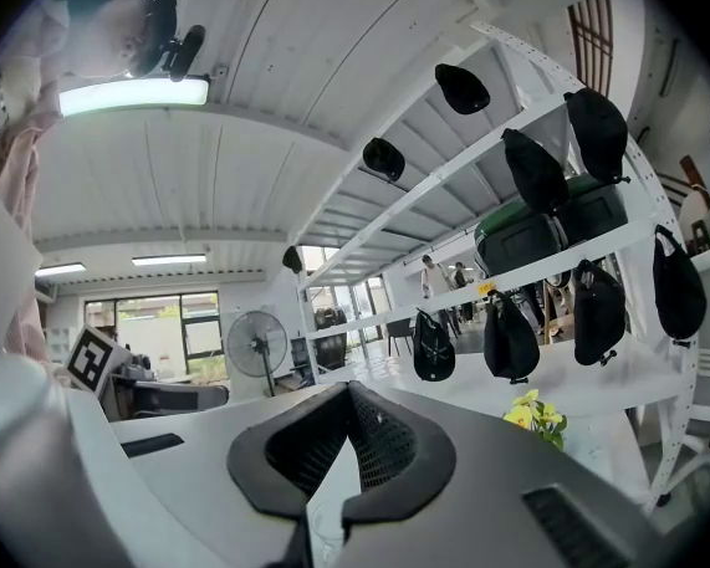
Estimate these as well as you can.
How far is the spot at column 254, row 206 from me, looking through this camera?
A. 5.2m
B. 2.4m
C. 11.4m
B. 2.4m
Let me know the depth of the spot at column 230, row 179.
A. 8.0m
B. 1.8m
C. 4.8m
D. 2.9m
B. 1.8m
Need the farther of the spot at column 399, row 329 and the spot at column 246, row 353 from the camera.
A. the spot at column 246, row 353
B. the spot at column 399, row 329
B. the spot at column 399, row 329
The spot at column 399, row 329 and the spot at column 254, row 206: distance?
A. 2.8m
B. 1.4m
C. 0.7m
A. 2.8m
